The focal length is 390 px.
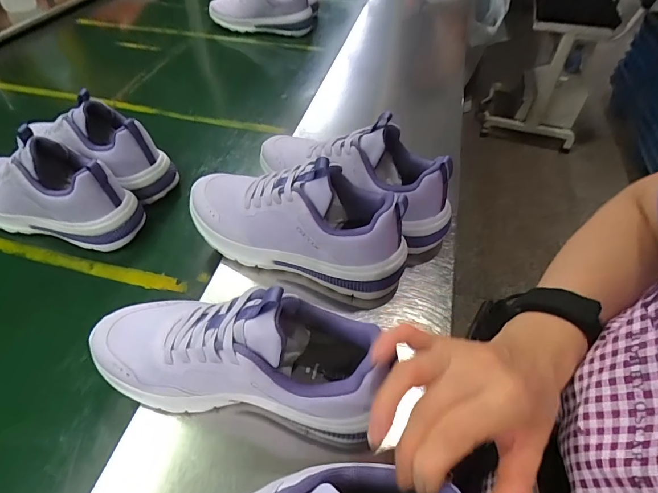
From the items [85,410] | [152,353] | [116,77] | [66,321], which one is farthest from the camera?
[116,77]

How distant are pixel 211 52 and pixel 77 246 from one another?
0.767m

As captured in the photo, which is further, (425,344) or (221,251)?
(221,251)

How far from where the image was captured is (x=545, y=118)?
1775mm

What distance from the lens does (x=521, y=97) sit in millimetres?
1768

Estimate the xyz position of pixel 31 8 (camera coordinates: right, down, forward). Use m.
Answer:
(-0.770, -0.614, 1.002)

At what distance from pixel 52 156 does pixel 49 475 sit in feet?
1.158

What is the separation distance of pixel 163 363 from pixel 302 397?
4.44 inches

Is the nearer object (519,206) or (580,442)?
(580,442)

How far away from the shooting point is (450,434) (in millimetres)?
201

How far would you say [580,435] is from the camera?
0.782ft

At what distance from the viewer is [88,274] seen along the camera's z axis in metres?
0.481

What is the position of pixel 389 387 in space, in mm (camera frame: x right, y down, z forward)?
(35, 81, 222)

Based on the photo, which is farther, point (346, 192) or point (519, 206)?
point (519, 206)

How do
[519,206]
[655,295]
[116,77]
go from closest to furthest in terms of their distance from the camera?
1. [655,295]
2. [116,77]
3. [519,206]

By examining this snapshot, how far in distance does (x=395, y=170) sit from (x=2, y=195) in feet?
1.616

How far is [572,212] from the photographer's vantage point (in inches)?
66.30

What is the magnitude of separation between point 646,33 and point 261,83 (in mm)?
1696

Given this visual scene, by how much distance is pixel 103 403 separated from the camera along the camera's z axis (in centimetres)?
37.1

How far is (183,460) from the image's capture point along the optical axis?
313mm

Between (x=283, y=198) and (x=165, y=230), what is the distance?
0.273 metres

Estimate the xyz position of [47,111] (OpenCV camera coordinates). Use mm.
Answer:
(-700, -336, 963)

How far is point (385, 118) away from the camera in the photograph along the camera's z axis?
395 mm
